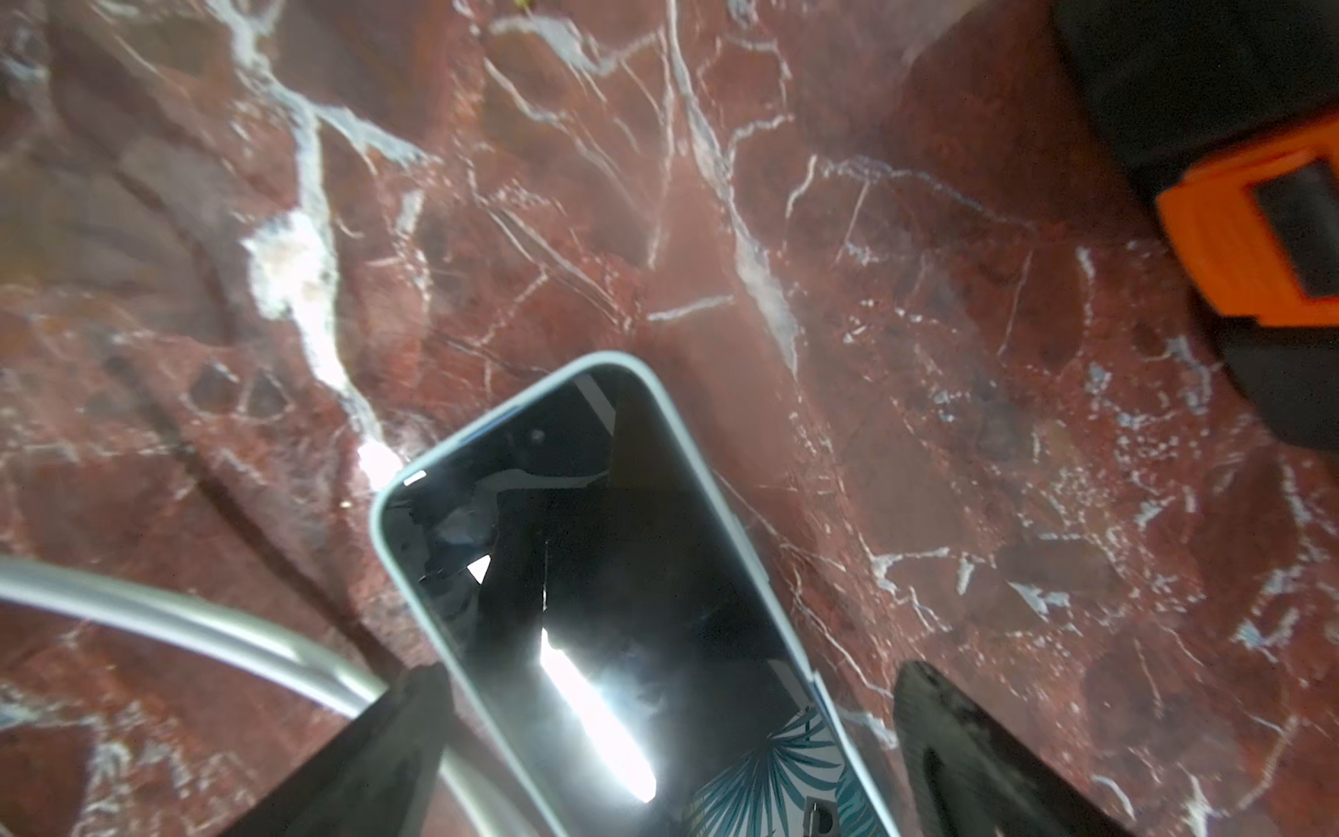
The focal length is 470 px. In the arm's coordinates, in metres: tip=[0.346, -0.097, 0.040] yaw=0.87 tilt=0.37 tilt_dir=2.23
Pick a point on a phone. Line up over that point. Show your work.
Phone: pixel (574, 565)
Where the gripper would land: (660, 613)
Offset right in the image ~ -0.022 m
Offset up in the image ~ 0.013 m
Image right, in the arm's axes = (cos(yaw), sin(yaw)) = (cos(0.87), sin(0.87)) = (0.645, 0.764)
Image up, in the arm's axes = (-sin(yaw), cos(yaw)) = (-0.764, 0.645)
Move = offset right * image right + offset up * image up = -0.022 * (0.645, 0.764) + 0.013 * (-0.764, 0.645) = (-0.024, -0.008) m
Goal = tip + move = (0.346, -0.097) + (-0.024, -0.008) = (0.322, -0.105) m
Distance to move = sqrt((-0.024)**2 + (-0.008)**2) = 0.025 m
Lined up before the move (within 0.02 m)? 0.025 >= 0.02, so no
